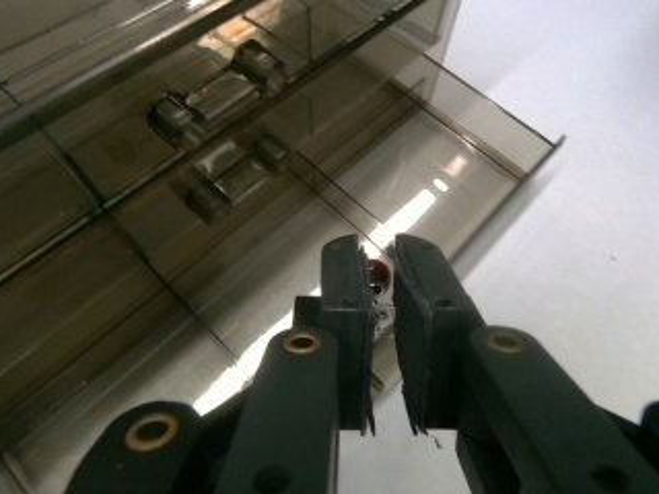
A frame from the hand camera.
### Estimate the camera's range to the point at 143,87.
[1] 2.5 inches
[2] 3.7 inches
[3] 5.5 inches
[2]

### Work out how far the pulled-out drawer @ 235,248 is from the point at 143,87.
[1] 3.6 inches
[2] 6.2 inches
[1]

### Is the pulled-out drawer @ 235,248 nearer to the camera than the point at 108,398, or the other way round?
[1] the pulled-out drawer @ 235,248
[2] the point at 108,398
[2]

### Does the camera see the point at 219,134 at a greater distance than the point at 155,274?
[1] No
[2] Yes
[1]

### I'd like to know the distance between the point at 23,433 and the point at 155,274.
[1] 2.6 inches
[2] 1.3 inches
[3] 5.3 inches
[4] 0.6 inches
[1]

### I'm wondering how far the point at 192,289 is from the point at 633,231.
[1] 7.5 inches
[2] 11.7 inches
[1]

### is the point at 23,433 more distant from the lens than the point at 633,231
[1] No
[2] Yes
[1]

